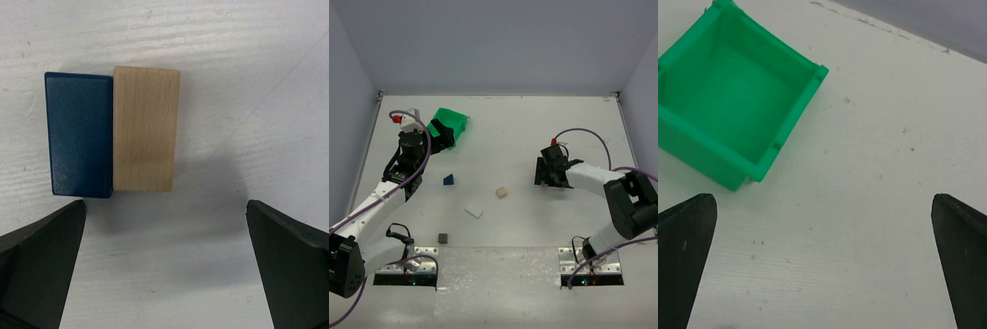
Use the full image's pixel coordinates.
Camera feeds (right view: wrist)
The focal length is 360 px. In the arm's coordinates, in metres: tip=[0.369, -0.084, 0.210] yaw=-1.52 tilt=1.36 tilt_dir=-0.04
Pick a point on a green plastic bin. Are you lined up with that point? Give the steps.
Green plastic bin: at (728, 93)
Spot straight below the gripper: (728, 291)
Offset right in the picture ≈ -0.032 m
Offset up in the picture ≈ 0.202 m
Picture right, in the arm's axes = (cos(yaw), sin(yaw)) = (cos(-1.52), sin(-1.52)) = (0.051, -0.999)
Picture up, in the arm's axes = (-sin(yaw), cos(yaw)) = (0.999, 0.051)
Move = offset right · picture right + offset up · picture up = -0.032 · (0.051, -0.999) + 0.202 · (0.999, 0.051) = (0.200, 0.042) m
Target = tip + move = (0.369, -0.084) + (0.200, 0.042) = (0.569, -0.042) m
Length of the move = √(0.200² + 0.042²) = 0.204 m
Lined up (within 0.02 m)? 0.204 ≥ 0.02, so no
